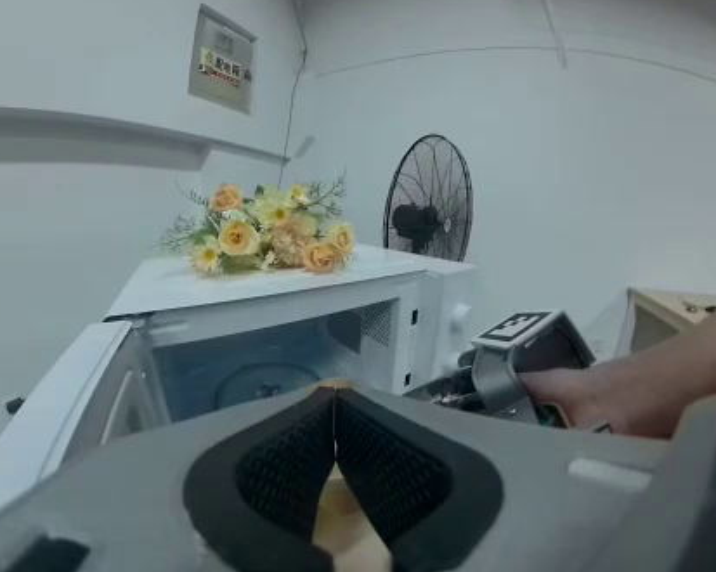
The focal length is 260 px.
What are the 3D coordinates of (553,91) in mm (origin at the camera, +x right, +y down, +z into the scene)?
(1176, -1094, 1111)

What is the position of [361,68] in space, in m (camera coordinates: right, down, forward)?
(0.053, -1.472, 1.446)

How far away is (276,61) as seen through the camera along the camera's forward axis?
135.4 cm

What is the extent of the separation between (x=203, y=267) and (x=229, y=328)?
3.27 inches

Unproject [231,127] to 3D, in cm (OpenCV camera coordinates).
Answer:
(-68.3, -86.6, 118.3)

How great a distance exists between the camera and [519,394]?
0.151m

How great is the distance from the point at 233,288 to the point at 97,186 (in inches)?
45.13

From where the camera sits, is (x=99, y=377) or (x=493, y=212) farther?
(x=493, y=212)

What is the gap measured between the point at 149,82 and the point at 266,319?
1.279m

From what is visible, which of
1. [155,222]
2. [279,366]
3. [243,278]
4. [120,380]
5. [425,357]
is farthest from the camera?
[155,222]

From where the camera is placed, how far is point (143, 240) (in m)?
0.979

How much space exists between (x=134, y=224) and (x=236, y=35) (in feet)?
4.112

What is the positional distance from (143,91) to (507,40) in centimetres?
198.3

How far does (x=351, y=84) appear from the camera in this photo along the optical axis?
150.1cm

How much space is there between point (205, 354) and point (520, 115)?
72.28 inches

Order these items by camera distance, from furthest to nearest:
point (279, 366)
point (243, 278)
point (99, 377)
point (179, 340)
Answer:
point (279, 366)
point (243, 278)
point (179, 340)
point (99, 377)

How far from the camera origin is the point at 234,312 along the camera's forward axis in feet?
0.691

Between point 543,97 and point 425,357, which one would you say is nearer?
point 425,357

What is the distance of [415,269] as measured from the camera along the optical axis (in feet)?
1.140

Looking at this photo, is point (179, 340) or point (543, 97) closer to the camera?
point (179, 340)

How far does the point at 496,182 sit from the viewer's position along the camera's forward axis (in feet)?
4.534

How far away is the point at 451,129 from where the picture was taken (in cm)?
138.4

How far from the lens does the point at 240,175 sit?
4.525 feet
